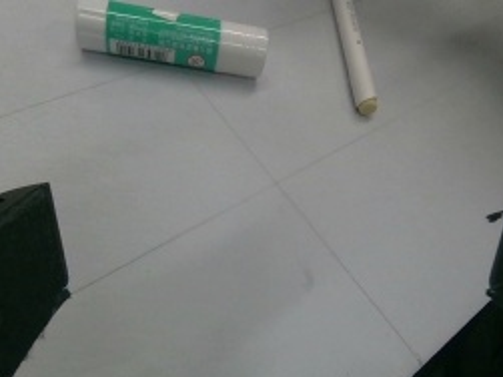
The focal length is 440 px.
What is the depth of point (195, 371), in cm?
16.3
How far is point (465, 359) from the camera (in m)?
0.20
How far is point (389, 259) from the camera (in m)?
0.21
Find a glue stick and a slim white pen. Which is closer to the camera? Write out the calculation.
Glue stick: at (131, 31), depth ≈ 21.2 cm
Slim white pen: at (361, 85), depth ≈ 25.0 cm
Compare the depths: 21.2 < 25.0
Closer to the camera: glue stick
